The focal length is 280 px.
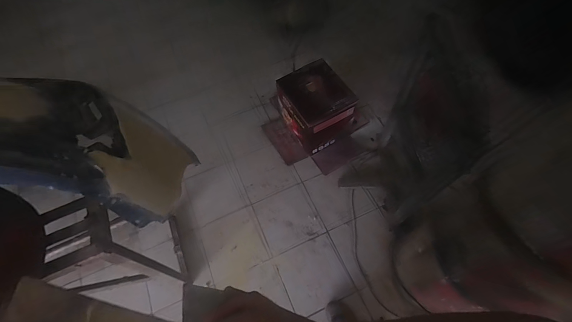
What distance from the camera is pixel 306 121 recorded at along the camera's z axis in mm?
1410

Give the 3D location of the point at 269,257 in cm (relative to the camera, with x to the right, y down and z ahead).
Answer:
(-8.1, 46.6, 137.1)

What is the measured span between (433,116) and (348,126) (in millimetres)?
699

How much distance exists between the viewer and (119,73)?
205.9 cm

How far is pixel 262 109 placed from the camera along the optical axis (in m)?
1.831

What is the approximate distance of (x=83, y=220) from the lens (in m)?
0.871

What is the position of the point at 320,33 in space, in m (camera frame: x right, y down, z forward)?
(0.242, -0.894, 2.000)

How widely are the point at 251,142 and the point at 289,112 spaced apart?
324 millimetres

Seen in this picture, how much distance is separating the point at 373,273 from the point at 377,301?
11.8 cm

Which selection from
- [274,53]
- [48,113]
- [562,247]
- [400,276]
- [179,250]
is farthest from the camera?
[274,53]

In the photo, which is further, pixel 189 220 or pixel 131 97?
pixel 131 97

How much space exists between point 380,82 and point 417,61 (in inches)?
30.15

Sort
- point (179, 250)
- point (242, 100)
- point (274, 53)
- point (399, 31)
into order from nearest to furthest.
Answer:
point (179, 250), point (399, 31), point (242, 100), point (274, 53)

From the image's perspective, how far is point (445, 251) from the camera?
2.786 feet

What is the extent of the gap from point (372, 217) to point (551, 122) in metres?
0.981

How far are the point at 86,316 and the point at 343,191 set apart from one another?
1394 millimetres

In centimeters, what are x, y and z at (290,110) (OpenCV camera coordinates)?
(2.5, -26.2, 148.2)

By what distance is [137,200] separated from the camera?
2.272 feet

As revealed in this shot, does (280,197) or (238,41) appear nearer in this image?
(280,197)

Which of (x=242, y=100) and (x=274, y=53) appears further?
(x=274, y=53)

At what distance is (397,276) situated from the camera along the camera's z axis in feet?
4.165

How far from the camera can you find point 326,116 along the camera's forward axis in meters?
1.427

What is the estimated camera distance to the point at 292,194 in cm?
152.5
